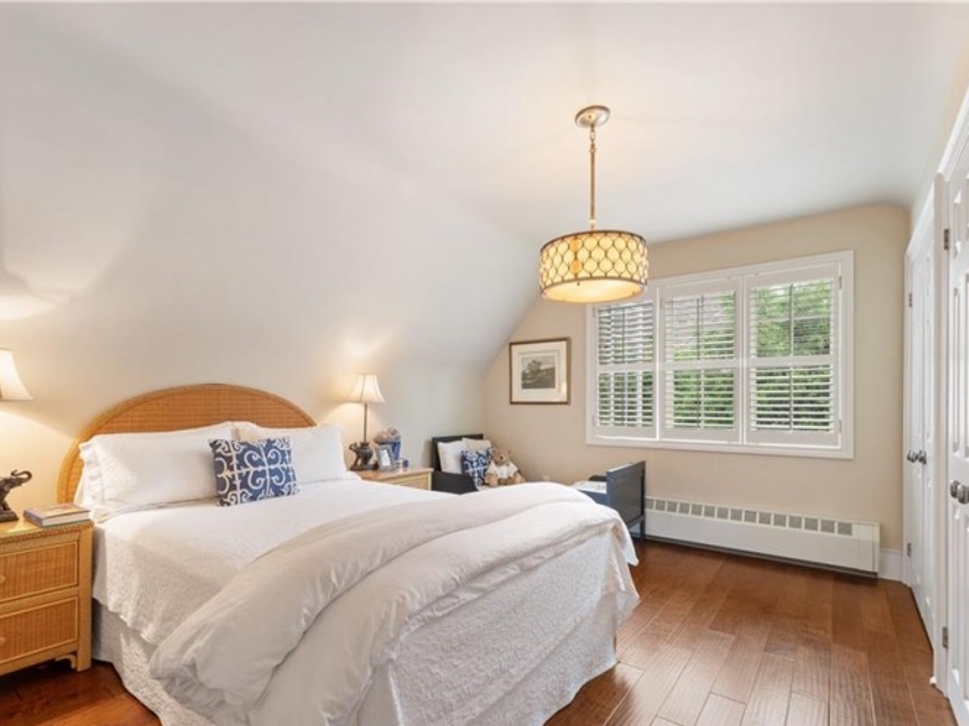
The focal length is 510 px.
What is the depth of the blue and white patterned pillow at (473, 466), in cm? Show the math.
Edge pixels: (476, 449), (477, 488)
True size ≈ 35.8 cm
Apparent size = √((477 − 476)² + (488 − 449)²) = 39 px
Distance = focal length × true size / apparent size = 510 × 35.8 / 39 = 468.2 cm
